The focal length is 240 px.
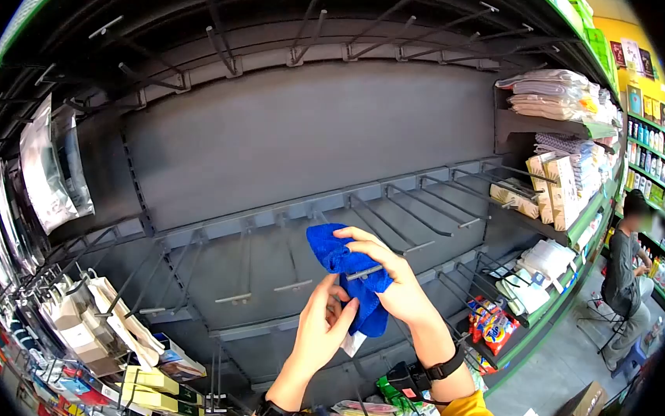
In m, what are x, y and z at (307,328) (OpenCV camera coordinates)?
(-0.029, 0.143, 0.260)

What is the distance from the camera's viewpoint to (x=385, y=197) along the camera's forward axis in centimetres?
47.7

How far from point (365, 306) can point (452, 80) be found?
21.12 inches

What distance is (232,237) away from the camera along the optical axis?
44.6 centimetres

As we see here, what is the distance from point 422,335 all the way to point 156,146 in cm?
52.2

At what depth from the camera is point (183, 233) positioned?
0.391m

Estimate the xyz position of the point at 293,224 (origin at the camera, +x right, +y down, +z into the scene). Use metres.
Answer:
(-0.074, 0.031, 0.451)

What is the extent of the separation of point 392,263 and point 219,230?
312 mm

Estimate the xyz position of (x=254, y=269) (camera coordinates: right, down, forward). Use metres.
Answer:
(-0.160, 0.128, 0.469)

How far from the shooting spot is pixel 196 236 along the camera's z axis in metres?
0.393

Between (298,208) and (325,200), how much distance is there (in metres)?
0.051

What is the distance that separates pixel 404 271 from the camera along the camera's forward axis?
244mm

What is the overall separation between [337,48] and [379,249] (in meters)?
0.332

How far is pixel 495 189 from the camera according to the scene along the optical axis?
0.613m

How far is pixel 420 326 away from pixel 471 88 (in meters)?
0.576

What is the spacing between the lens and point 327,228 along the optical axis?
288 mm

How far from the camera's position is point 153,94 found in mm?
284

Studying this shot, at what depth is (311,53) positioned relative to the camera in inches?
13.39
